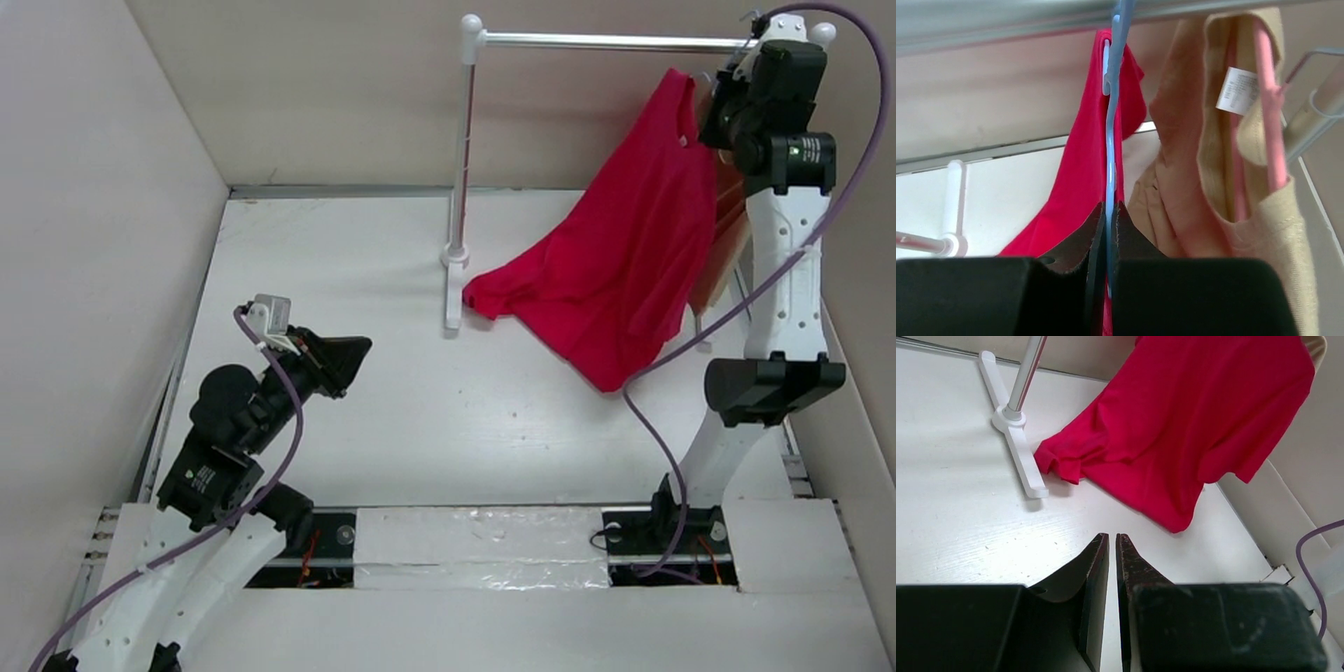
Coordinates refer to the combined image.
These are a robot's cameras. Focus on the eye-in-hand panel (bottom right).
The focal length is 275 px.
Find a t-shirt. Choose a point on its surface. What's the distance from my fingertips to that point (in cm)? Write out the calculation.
Where the fingertips would meet: at (1111, 537), depth: about 14.9 cm
T-shirt: at (1190, 420), depth: about 58.9 cm
Forward = object depth - fingertip depth = 58.9 - 14.9 = 44.0 cm
Right of the fingertips: about 15.3 cm
Down from the fingertips: about -20.5 cm
Straight-line distance = sqrt(forward^2 + right^2 + down^2) = sqrt(44.0^2 + 15.3^2 + (-20.5)^2) = 50.9 cm
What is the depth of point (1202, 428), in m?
0.576
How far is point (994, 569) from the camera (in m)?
0.386
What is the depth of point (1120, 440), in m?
0.627
